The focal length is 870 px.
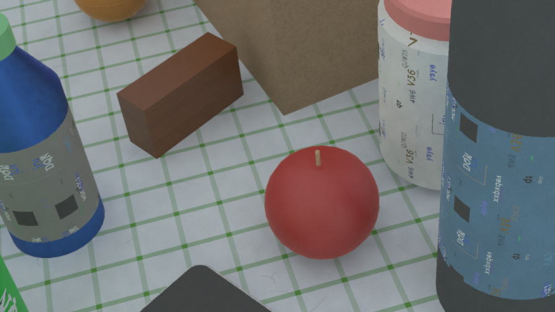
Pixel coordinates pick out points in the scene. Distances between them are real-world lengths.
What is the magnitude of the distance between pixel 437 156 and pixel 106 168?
0.721 ft

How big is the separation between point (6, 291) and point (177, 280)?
0.335ft

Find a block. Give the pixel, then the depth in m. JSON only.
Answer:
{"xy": [181, 94], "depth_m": 0.570}

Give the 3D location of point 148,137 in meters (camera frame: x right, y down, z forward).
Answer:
(-0.084, -0.012, 0.569)

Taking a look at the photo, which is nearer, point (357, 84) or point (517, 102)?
point (517, 102)

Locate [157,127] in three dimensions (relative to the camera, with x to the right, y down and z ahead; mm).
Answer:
(-78, -18, 567)

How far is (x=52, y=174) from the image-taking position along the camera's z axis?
48.6cm

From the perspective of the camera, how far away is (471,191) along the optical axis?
0.392 m

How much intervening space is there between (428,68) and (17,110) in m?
0.219

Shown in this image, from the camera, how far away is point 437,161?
20.18 inches

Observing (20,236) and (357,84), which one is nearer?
(20,236)

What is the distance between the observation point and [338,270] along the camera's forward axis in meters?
0.500

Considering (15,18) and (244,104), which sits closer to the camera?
(244,104)

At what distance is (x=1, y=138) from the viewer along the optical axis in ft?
1.501

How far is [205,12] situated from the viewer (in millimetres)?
690

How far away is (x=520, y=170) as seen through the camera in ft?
1.201

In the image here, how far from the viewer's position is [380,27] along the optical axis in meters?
0.485

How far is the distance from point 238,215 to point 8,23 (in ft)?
0.593
